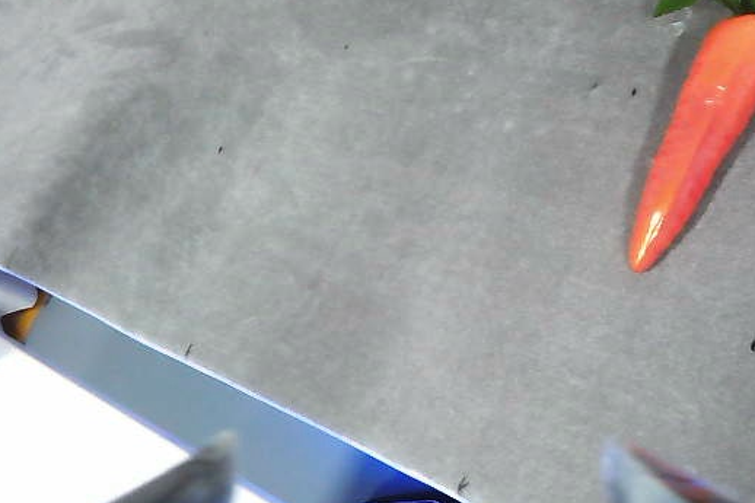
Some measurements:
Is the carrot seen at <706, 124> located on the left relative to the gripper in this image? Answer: nope
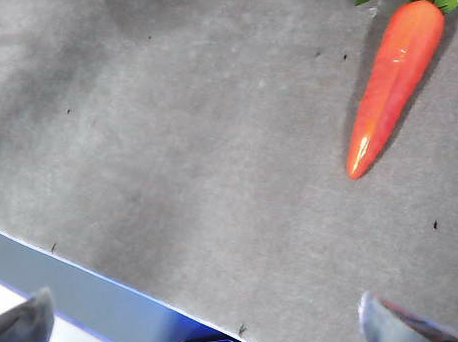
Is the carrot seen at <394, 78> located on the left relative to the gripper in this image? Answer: nope
